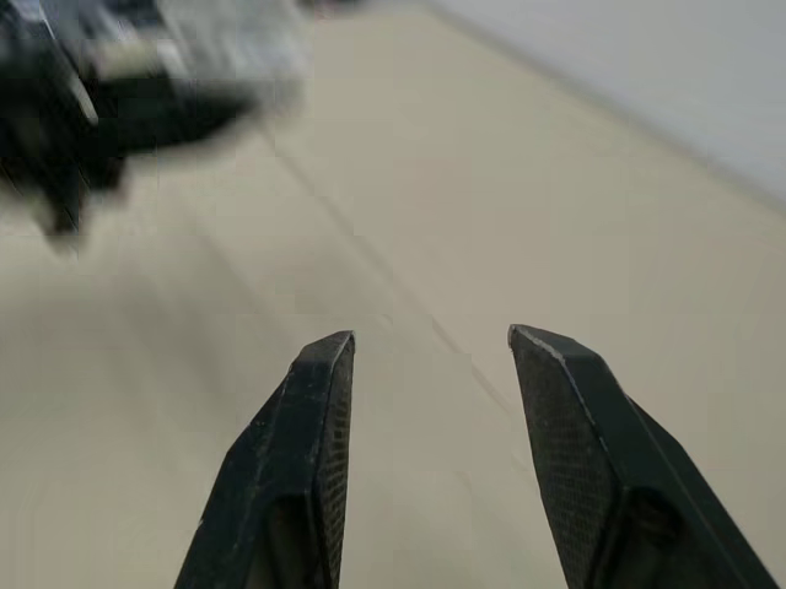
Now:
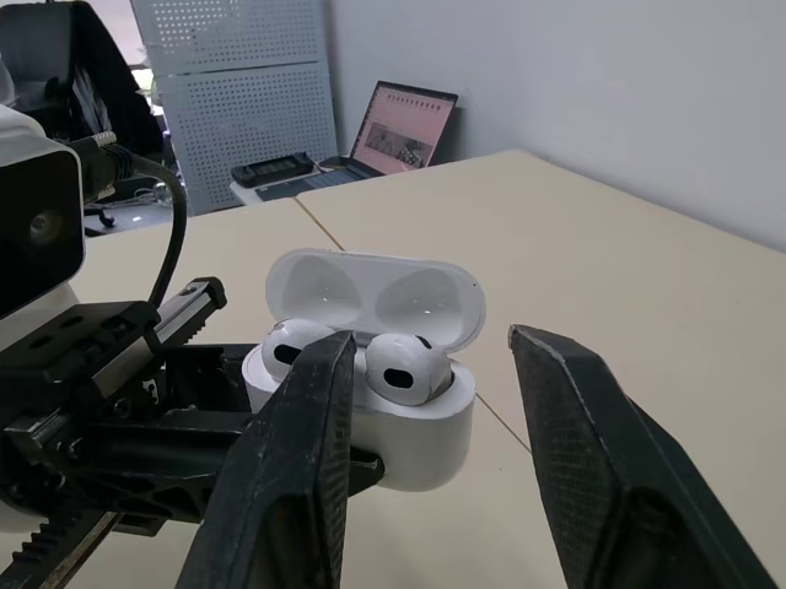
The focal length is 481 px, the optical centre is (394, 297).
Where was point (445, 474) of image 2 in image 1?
moved
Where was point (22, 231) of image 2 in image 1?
moved
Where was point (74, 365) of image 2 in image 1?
moved
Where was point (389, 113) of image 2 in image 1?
out of view
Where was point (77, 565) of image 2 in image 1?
moved
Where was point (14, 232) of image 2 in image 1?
moved
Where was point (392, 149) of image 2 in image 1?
out of view
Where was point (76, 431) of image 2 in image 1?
moved
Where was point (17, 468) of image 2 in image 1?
moved
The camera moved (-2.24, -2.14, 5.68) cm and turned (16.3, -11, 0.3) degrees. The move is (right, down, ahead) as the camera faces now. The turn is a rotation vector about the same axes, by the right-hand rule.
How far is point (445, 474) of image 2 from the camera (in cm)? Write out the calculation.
Same point in image 1: it moved, so can't triangulate
Depth ≈ 11.3 cm
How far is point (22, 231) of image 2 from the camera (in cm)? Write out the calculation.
Same point in image 1: it moved, so can't triangulate
Depth ≈ 11.4 cm
